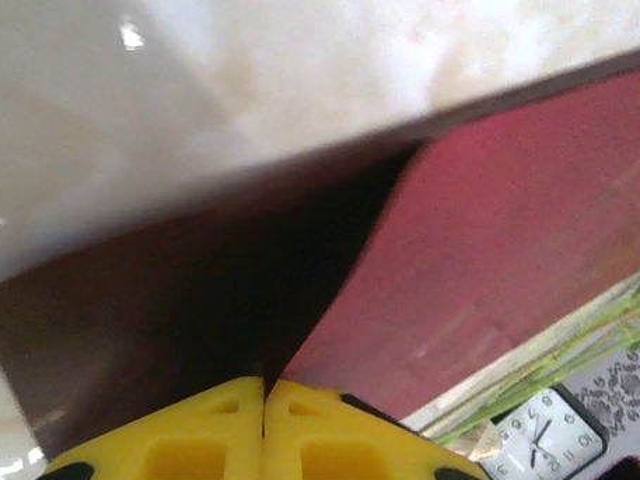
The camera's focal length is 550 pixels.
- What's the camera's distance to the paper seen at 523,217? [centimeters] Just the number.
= 20.1
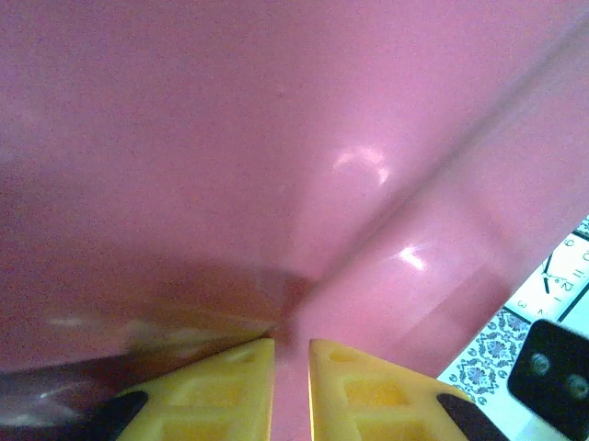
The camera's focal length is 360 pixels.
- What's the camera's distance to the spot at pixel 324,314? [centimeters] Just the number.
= 10.1
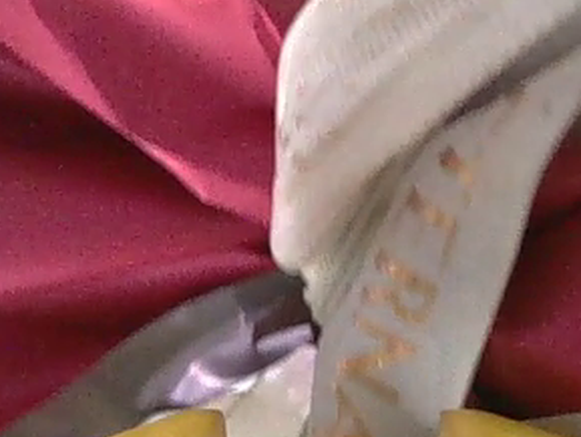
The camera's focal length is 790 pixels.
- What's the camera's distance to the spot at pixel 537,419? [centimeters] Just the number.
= 9.4
